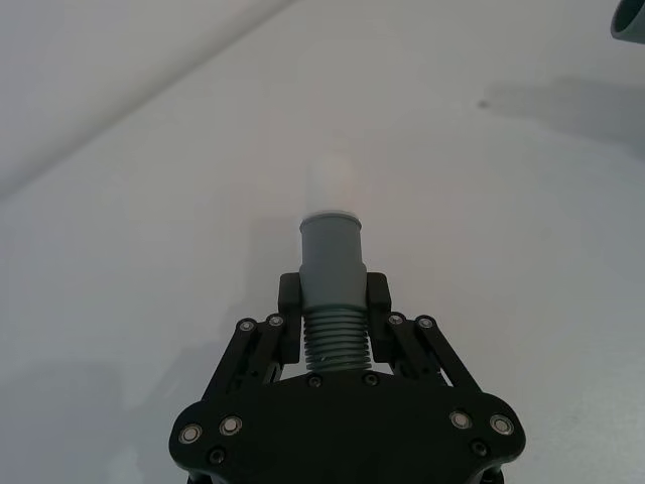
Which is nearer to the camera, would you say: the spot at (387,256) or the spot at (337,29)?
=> The spot at (387,256)
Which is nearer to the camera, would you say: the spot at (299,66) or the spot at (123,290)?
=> The spot at (123,290)
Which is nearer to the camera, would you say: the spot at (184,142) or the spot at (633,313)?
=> The spot at (633,313)
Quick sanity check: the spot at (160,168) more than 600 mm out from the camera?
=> No
